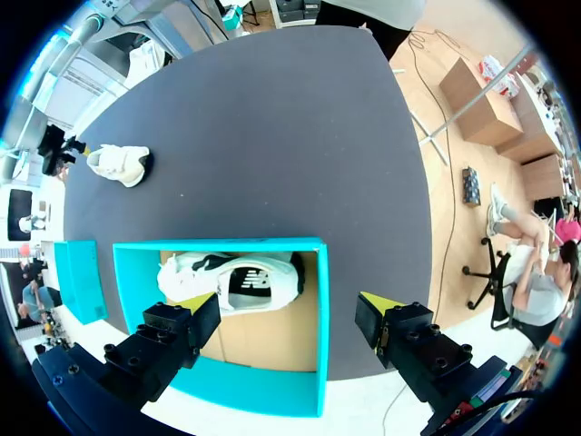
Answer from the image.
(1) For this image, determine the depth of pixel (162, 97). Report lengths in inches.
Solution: ~16.1 inches
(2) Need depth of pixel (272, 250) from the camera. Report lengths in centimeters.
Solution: ~20.7 centimeters
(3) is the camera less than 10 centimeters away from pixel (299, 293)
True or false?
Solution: False
